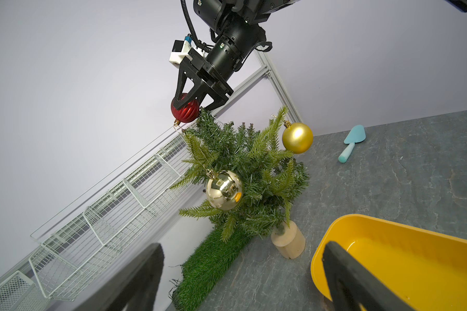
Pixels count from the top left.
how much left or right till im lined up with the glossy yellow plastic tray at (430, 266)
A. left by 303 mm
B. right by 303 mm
B

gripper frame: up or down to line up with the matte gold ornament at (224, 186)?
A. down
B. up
A

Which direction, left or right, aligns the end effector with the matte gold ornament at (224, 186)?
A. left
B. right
A

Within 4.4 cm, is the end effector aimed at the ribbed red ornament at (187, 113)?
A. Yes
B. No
B

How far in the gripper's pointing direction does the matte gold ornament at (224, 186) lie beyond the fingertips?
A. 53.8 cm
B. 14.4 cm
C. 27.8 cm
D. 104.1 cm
B

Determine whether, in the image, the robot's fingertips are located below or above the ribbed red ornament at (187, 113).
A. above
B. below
B

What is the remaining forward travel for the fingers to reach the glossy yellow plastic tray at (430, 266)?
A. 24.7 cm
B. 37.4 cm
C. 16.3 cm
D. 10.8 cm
D

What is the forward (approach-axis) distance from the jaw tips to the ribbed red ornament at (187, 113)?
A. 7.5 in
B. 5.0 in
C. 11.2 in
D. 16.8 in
C

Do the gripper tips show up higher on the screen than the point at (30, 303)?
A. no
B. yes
B

